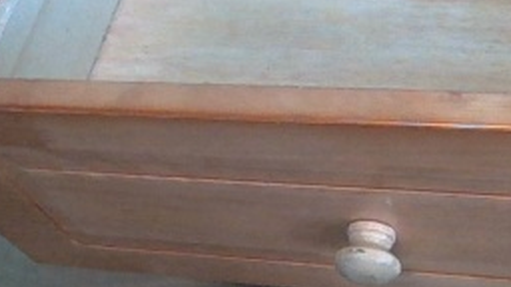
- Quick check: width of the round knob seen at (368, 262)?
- 1.9 centimetres.
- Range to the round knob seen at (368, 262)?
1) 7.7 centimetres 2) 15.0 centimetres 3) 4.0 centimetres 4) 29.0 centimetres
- 4) 29.0 centimetres
